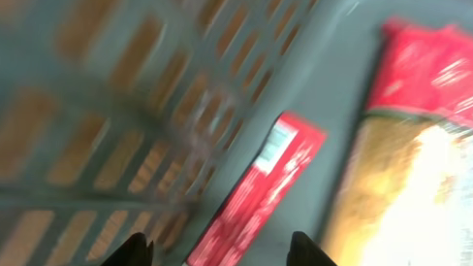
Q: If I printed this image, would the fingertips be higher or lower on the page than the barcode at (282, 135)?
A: Lower
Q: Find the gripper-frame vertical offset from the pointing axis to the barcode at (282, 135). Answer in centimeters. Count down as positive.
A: 2.3
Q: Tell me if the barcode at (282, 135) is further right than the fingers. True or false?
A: True
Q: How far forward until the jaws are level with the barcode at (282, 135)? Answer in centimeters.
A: 12.9
